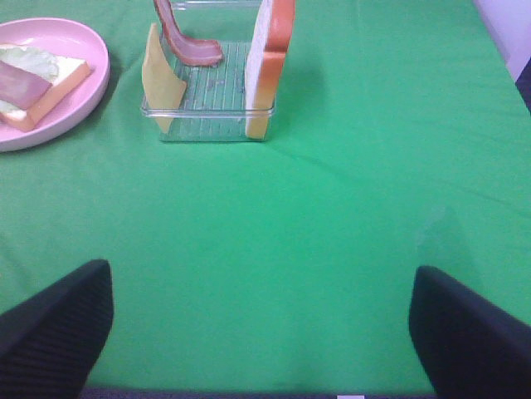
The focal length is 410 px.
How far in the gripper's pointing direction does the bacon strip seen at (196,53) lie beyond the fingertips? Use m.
Estimated 0.438 meters.
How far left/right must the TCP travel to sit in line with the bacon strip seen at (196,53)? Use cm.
Approximately 7.6 centimeters left.
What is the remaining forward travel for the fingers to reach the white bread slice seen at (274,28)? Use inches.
About 10.6 inches, forward only.
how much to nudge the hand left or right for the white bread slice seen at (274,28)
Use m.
Best guess: 0.013 meters right.
